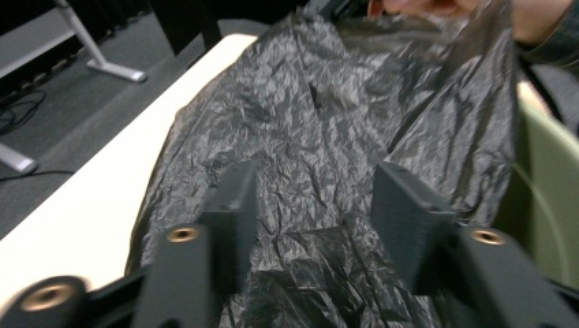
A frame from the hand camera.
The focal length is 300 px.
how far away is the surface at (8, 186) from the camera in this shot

Approximately 1.39m.

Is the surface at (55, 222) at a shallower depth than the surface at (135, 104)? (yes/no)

Yes.

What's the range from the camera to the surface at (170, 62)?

Approximately 1.89m.

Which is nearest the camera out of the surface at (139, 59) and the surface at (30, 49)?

The surface at (30, 49).

